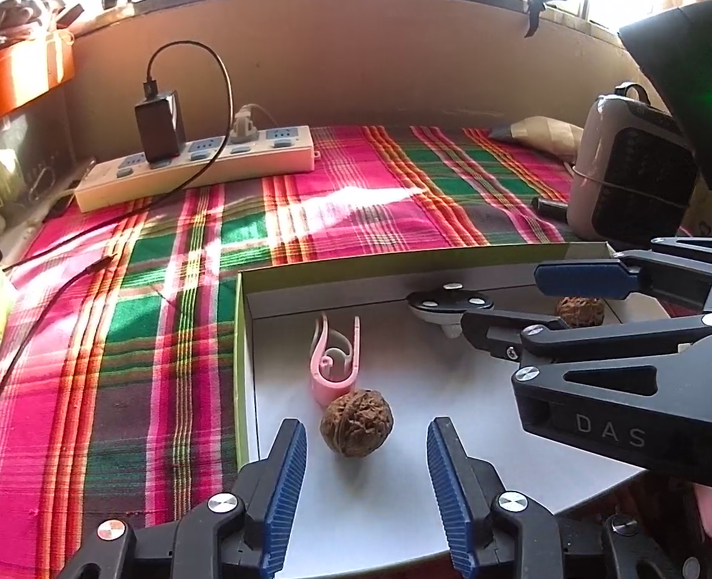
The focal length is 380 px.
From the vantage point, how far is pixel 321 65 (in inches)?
18.37

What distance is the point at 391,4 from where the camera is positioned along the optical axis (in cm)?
42.1

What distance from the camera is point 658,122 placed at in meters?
0.206

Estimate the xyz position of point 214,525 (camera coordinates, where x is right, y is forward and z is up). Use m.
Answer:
(-0.029, 0.064, -0.047)

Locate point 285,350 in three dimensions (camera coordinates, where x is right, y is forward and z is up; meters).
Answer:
(-0.036, 0.194, -0.031)

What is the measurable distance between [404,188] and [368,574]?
30.9 centimetres

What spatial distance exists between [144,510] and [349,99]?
0.529 meters

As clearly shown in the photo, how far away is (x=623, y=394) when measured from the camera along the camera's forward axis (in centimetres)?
7.0

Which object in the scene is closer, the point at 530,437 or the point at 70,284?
the point at 530,437

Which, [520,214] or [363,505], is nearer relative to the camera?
[363,505]

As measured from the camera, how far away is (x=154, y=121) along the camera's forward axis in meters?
0.310

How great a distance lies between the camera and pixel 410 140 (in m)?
0.439

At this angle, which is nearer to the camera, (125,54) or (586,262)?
(586,262)

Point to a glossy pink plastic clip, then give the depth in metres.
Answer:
[335,358], 0.177 metres

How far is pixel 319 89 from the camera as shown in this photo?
1.598 ft

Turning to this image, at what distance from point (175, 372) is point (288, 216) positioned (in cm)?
15.2

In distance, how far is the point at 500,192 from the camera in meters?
0.347

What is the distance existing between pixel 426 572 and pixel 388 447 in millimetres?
58

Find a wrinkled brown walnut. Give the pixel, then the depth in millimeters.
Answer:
(357,422), 140 millimeters
